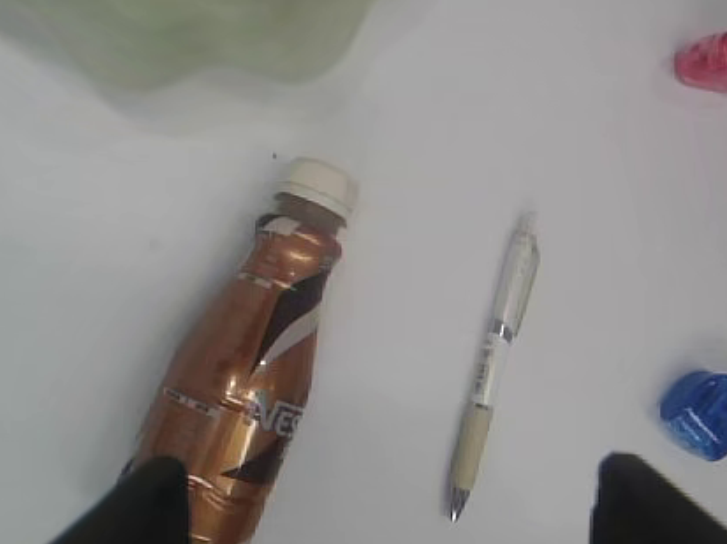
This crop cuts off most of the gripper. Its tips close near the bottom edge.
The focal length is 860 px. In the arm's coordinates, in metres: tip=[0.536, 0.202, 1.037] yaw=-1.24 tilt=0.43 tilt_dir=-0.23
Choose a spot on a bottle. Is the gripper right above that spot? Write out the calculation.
Bottle: pixel (227, 407)
Going straight down, the gripper lands at: (248, 370)
Offset right in the picture ~ -0.008 m
Offset up in the picture ~ -0.014 m
Picture right, in the arm's axes = (cos(yaw), sin(yaw)) = (cos(-1.24), sin(-1.24)) = (0.325, -0.946)
Picture up, in the arm's axes = (-sin(yaw), cos(yaw)) = (0.946, 0.325)
Move = offset right * picture right + offset up * picture up = -0.008 * (0.325, -0.946) + (-0.014) * (0.946, 0.325) = (-0.016, 0.003) m
New position = tip + move = (0.536, 0.202) + (-0.016, 0.003) = (0.520, 0.205) m
Length of the move = sqrt((-0.016)**2 + 0.003**2) = 0.016 m
Lined up (within 0.02 m)? 0.016 < 0.02, so yes
